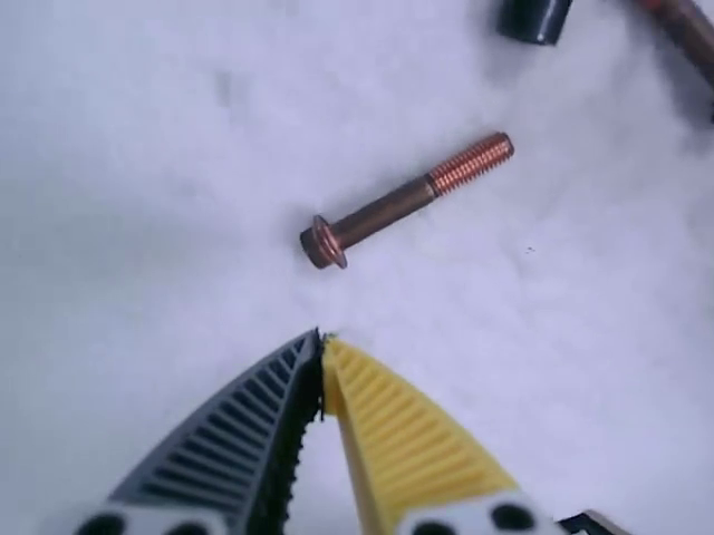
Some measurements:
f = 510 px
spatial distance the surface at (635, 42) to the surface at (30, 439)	0.26 m
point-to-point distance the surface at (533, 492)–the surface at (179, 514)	0.19 m
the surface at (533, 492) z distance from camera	0.22 m
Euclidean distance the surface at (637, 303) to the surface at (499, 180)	0.07 m
